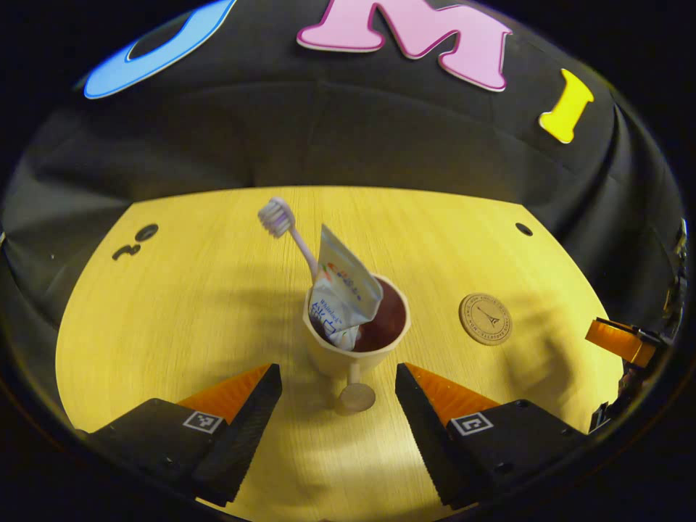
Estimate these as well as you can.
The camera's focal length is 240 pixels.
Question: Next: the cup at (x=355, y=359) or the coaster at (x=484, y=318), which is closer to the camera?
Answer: The cup.

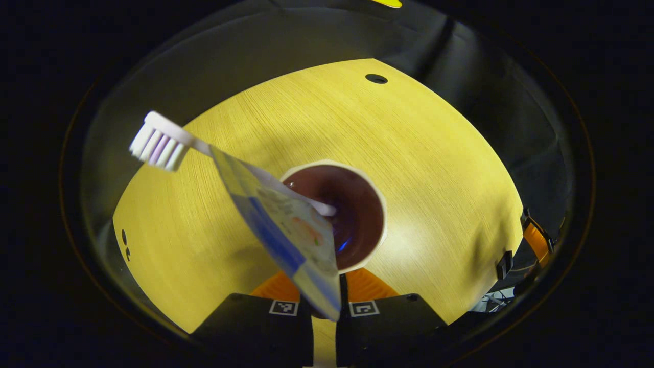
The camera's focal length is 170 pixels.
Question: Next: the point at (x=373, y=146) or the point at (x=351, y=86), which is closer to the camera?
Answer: The point at (x=373, y=146).

